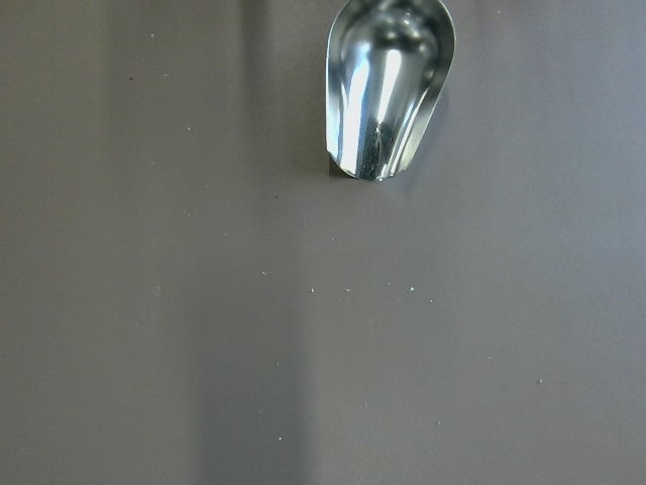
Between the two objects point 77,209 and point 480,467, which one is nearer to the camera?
point 480,467

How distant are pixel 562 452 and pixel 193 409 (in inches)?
11.44

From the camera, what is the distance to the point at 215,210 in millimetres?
393

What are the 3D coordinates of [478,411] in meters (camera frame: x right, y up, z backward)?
(0.121, -0.133, -0.364)

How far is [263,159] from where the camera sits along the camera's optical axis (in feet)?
1.29

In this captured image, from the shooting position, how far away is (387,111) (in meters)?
0.37

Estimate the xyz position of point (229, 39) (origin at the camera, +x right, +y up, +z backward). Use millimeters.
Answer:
(-83, 175, -407)

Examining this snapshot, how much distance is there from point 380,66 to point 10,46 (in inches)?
13.12

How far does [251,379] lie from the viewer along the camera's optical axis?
37.7 cm

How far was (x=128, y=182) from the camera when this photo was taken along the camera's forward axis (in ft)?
1.31

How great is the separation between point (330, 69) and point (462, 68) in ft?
0.38

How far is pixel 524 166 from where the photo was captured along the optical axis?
38.0 centimetres

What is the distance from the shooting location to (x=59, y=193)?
0.40 meters

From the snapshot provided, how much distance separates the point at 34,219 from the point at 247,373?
227 millimetres

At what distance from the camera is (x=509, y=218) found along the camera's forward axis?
0.38 meters

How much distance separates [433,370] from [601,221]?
0.587 ft

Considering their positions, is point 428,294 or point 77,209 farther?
point 77,209

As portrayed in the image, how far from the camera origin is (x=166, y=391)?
38.0 cm

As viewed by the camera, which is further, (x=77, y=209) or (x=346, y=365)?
(x=77, y=209)

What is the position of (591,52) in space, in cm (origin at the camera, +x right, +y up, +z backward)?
(22.2, 15.7, -38.6)
